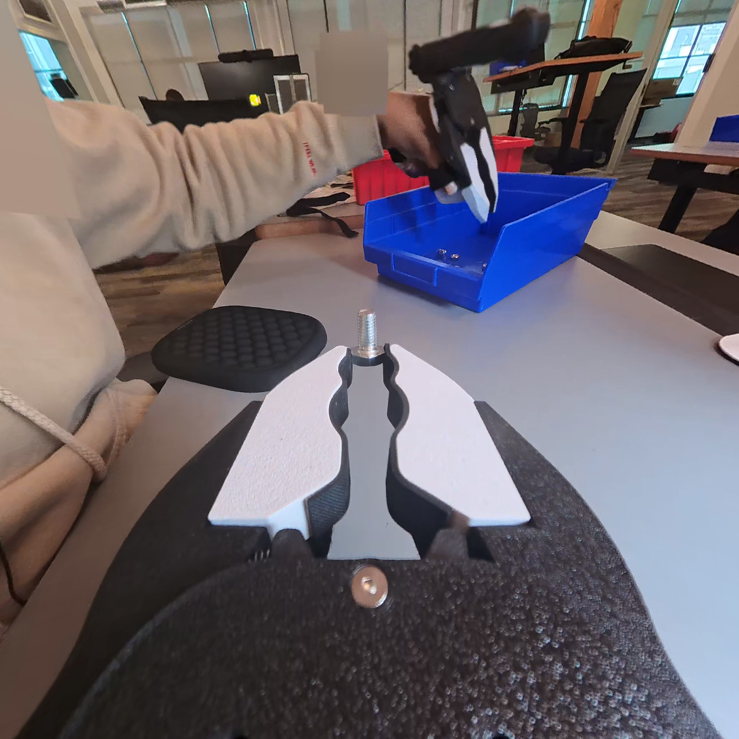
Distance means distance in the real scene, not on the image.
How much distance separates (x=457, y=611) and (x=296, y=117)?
469 millimetres

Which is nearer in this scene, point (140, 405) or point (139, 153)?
point (140, 405)

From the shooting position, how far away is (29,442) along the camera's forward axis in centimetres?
19.1

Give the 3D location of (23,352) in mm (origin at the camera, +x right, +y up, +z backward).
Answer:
(-223, 11, -199)

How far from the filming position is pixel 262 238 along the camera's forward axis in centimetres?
69.8

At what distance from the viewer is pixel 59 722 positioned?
4.0 centimetres

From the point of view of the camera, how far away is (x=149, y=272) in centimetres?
288.0

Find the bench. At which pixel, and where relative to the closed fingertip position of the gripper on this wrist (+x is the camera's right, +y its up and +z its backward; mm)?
(560, 360), offset (184, 1, -154)

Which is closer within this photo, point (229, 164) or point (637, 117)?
point (229, 164)

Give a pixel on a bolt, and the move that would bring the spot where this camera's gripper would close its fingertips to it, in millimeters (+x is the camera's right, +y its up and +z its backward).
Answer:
[366, 331], offset (-1, 7, 21)

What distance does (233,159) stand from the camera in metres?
0.367

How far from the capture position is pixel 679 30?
4.134 metres

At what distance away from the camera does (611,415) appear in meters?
0.242

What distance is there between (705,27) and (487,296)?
7.244m

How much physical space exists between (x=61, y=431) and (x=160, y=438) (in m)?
0.064

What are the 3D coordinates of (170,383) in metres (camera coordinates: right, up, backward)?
(-0.201, -0.014, -0.313)

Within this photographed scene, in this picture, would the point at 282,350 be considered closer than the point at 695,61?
Yes

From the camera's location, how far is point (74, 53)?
4.344 metres

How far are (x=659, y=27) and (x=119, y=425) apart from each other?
661.4cm
